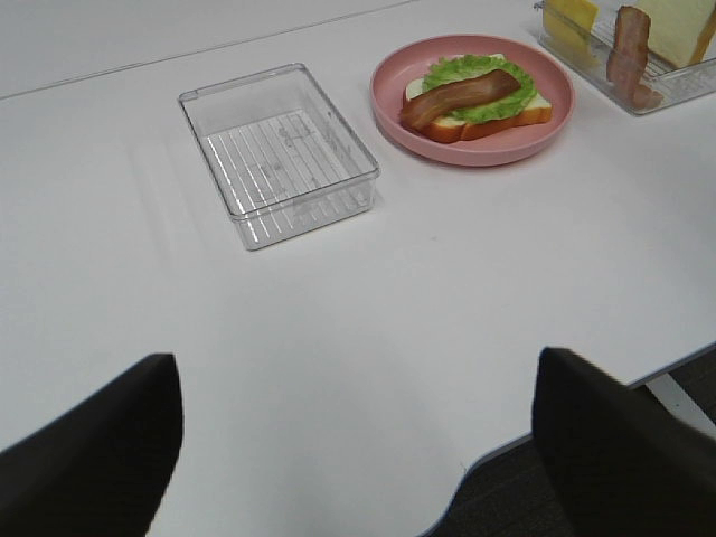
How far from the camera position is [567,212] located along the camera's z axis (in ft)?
1.635

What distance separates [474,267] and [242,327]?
19.4cm

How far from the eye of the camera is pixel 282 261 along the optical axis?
18.40 inches

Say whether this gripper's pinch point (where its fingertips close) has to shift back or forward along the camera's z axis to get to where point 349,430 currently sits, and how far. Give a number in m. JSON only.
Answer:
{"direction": "forward", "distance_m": 0.249}

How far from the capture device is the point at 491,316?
0.427 meters

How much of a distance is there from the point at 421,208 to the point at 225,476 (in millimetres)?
276

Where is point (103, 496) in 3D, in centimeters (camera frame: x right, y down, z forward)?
(-3.9, 3.9, 8.6)

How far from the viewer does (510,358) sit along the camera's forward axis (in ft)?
1.320

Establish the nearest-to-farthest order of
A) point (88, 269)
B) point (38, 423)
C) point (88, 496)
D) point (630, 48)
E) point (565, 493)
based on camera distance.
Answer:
point (88, 496)
point (565, 493)
point (38, 423)
point (88, 269)
point (630, 48)

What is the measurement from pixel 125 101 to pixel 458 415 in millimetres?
495

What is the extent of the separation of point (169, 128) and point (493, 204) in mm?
346

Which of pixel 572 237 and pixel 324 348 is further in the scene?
pixel 572 237

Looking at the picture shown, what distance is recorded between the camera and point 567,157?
0.548 meters

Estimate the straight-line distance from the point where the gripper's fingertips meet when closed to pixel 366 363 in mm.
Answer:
287

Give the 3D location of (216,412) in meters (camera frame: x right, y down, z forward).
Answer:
(-0.095, 0.115, 0.380)

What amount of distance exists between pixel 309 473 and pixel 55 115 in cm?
48.7

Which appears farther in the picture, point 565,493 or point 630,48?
point 630,48

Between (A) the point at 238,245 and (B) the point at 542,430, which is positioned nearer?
(B) the point at 542,430

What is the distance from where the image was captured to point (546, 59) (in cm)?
60.3

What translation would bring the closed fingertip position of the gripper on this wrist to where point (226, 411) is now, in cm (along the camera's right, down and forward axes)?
(-8.9, 8.3, 26.0)

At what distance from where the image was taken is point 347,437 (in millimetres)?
367

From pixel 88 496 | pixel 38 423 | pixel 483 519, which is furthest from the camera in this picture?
pixel 483 519

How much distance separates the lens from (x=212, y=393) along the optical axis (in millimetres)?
389

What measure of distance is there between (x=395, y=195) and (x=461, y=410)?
0.703 feet

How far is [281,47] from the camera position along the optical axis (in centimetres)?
69.5

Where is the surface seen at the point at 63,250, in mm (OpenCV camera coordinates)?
(-252, 5, 480)

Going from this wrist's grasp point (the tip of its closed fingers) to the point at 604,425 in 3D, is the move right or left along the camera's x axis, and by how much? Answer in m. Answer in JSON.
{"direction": "right", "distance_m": 0.041}
